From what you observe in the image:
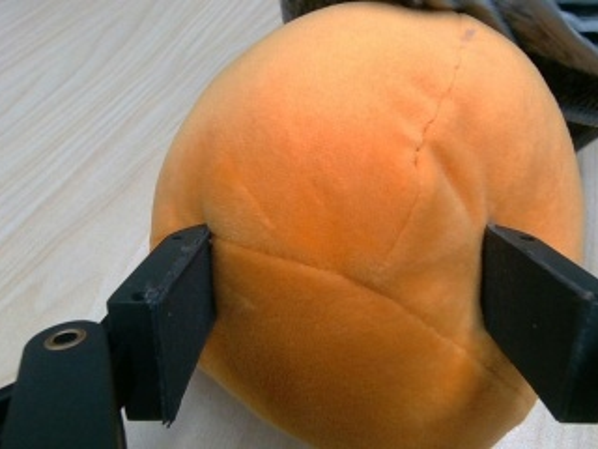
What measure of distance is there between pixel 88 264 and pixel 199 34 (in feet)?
0.636

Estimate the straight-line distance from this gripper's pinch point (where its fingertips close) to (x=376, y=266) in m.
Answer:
0.038

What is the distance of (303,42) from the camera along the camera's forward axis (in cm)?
8.7

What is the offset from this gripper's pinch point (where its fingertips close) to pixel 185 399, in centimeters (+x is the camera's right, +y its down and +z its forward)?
(-5.2, 5.3, 2.7)

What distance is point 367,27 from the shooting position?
8.6 cm

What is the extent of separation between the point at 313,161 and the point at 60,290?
143 millimetres

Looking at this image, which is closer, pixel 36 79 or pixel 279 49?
pixel 279 49

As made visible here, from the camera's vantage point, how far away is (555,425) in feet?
0.419

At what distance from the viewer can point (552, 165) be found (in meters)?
0.090

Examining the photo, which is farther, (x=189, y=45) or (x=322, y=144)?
(x=189, y=45)

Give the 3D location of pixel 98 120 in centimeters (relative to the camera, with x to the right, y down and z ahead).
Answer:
(-11.6, -6.0, 23.8)

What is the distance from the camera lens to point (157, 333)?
0.065m

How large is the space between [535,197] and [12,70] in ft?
1.064

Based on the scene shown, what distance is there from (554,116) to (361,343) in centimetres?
6.9

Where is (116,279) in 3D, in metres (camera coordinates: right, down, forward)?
(-0.076, 0.023, 0.172)

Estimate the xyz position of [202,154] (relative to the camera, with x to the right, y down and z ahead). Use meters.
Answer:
(-0.021, -0.015, 0.088)

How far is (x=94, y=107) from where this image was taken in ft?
0.805

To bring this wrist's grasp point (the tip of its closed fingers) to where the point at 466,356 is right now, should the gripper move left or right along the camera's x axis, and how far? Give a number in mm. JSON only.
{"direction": "right", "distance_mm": 21}

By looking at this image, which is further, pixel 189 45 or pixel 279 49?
pixel 189 45

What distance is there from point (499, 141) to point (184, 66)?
0.774 feet

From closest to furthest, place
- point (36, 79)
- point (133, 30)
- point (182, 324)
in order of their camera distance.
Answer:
point (182, 324), point (36, 79), point (133, 30)

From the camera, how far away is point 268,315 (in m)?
0.083

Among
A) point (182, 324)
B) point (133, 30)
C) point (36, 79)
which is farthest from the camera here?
point (133, 30)

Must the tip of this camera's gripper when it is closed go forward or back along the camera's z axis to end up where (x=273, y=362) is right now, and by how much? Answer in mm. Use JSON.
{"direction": "back", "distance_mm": 28}

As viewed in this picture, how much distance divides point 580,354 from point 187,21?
12.77 inches

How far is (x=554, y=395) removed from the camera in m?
0.068

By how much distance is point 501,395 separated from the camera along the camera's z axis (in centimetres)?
8.3
